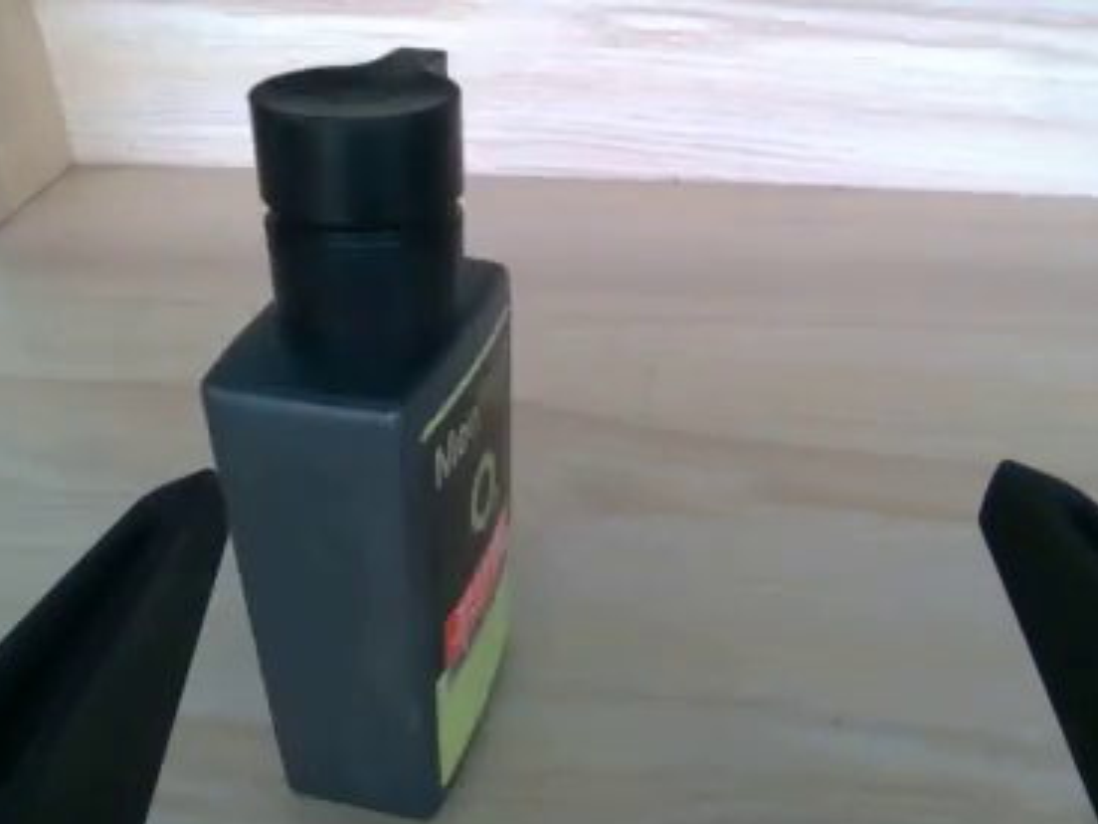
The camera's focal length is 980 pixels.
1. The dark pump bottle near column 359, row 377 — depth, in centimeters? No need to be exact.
approx. 15 centimeters
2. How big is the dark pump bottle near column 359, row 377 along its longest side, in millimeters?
approx. 142 millimeters
